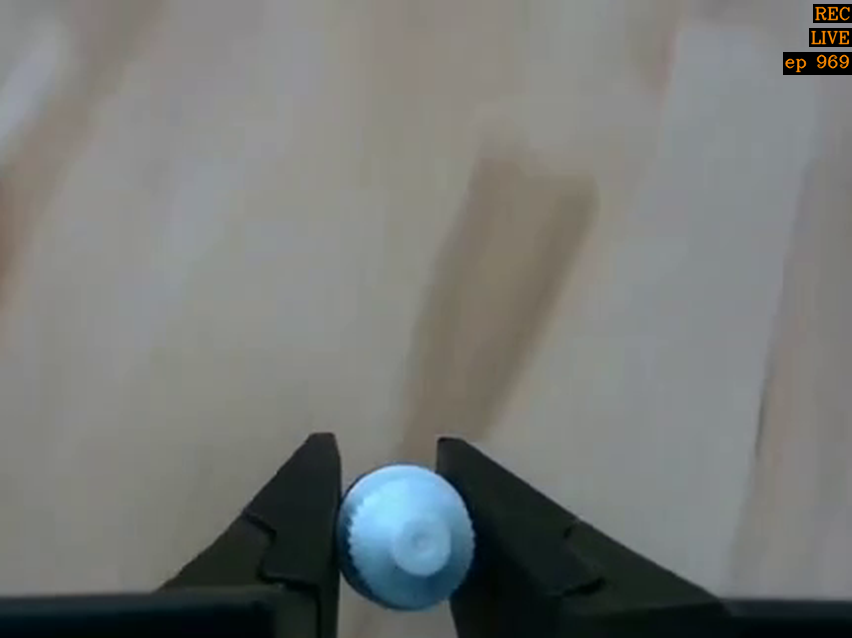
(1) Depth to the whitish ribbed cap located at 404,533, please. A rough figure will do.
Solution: 0.07 metres
